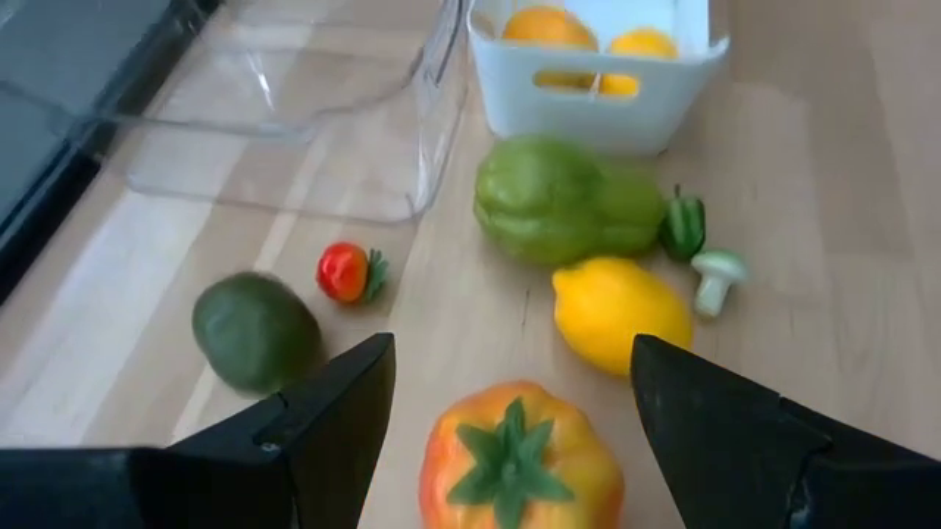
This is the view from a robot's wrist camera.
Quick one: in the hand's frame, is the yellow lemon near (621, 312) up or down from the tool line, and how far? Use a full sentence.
The TCP, moving up or down in the gripper frame to center on the yellow lemon near (621, 312), needs to go 35 mm down.
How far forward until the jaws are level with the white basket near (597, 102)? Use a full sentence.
Moving straight along its axis, the tool tip reaches the level of the white basket near (597, 102) after 190 mm.
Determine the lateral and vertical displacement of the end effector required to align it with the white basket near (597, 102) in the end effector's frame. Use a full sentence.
Aligning the claw with the white basket near (597, 102) in the gripper frame takes 59 mm right and 53 mm up.
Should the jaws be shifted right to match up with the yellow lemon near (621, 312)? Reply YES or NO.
YES
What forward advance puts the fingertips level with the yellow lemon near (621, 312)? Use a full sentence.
To be level with the yellow lemon near (621, 312), the gripper must still advance 98 mm.
